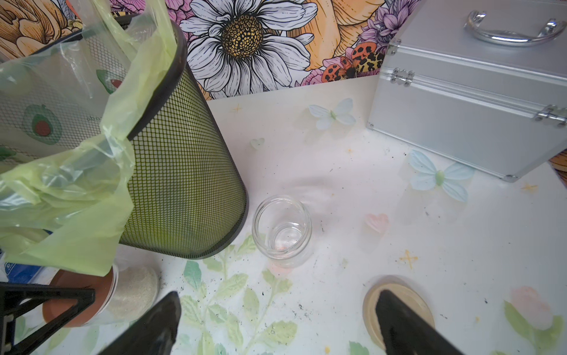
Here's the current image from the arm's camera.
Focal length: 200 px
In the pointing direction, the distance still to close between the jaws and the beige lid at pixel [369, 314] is 0.110 meters.
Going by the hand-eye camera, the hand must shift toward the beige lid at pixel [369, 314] down.
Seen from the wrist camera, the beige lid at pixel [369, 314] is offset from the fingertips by 0.125 meters to the right.
